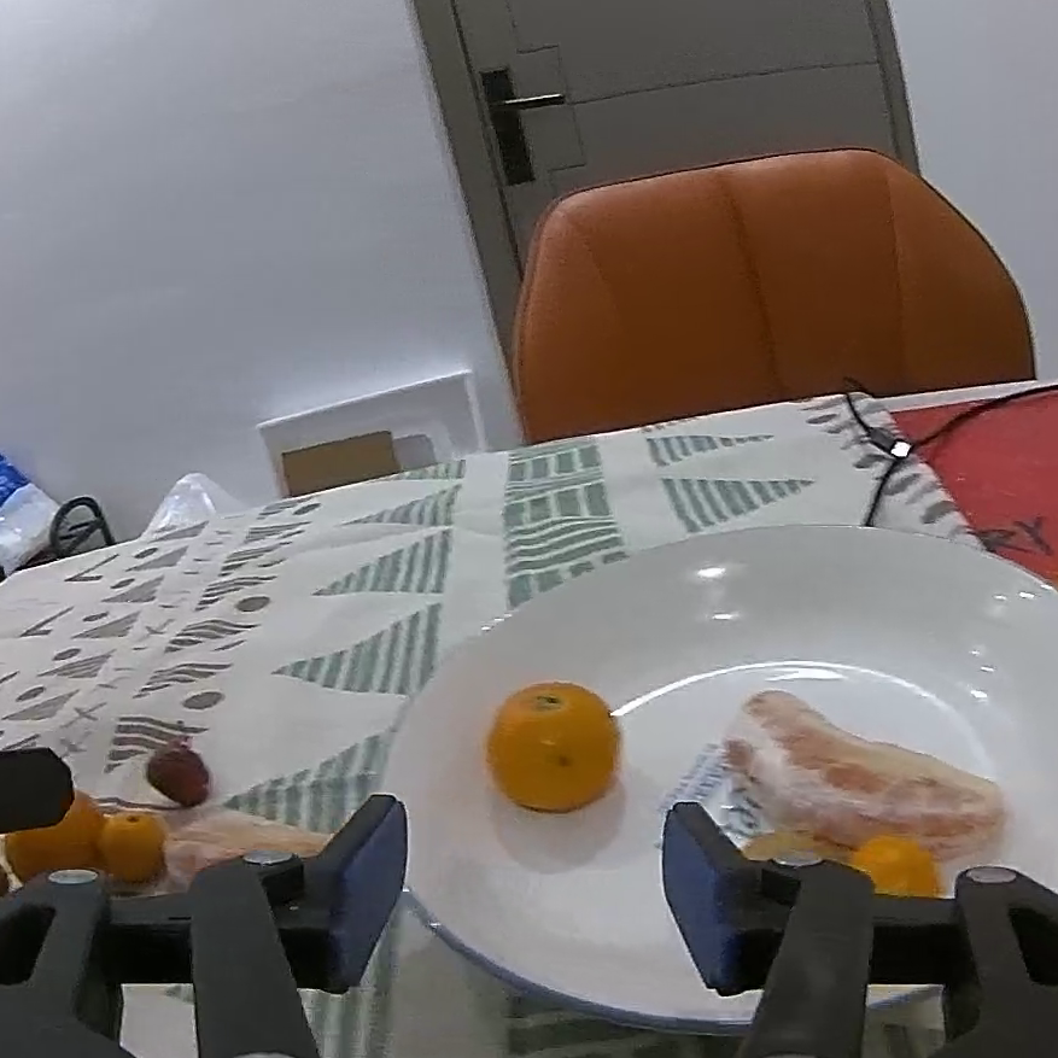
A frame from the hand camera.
Q: Suppose the robot wants the white plate at (916, 641) dead centre in its view. Should it rotate the camera left or right?
A: right
Q: If you pull the white plate at (916, 641) toward the centre of the photo, on which side of it are you, left or right?
A: left
